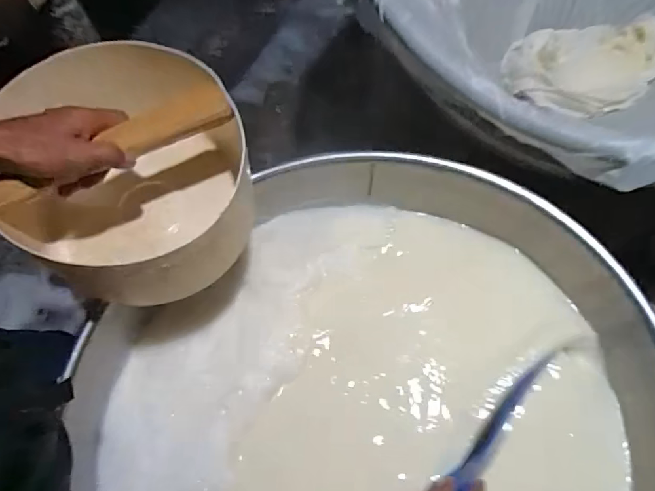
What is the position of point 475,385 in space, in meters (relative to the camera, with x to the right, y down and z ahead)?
(0.228, 0.217, 0.688)

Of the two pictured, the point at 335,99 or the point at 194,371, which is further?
the point at 335,99

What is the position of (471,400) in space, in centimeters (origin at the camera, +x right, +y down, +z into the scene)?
(22.1, 23.8, 67.9)

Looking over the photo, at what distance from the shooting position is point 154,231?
0.63m

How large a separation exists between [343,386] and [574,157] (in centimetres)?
45.4

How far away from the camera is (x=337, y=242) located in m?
0.79

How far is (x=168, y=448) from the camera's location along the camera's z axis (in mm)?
652

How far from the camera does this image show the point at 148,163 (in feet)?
2.17

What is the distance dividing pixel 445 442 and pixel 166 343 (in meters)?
0.45

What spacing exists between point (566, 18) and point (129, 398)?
3.810ft

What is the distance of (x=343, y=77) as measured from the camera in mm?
1863

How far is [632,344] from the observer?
25.89 inches

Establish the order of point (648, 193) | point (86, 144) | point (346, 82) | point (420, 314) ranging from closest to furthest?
1. point (86, 144)
2. point (420, 314)
3. point (648, 193)
4. point (346, 82)

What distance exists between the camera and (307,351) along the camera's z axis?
0.73 metres

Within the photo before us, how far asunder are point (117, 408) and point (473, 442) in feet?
1.71

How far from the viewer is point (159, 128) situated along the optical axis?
21.26 inches

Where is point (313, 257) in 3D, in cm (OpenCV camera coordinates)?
(-2.2, 2.5, 78.6)

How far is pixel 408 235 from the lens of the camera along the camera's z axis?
79.9 centimetres

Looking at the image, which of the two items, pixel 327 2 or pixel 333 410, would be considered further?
pixel 327 2

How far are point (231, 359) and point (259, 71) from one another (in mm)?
1439

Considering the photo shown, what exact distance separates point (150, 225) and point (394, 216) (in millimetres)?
392

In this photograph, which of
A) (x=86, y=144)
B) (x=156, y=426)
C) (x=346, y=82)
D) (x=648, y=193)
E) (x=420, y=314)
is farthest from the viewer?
(x=346, y=82)

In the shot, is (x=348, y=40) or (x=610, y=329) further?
(x=348, y=40)
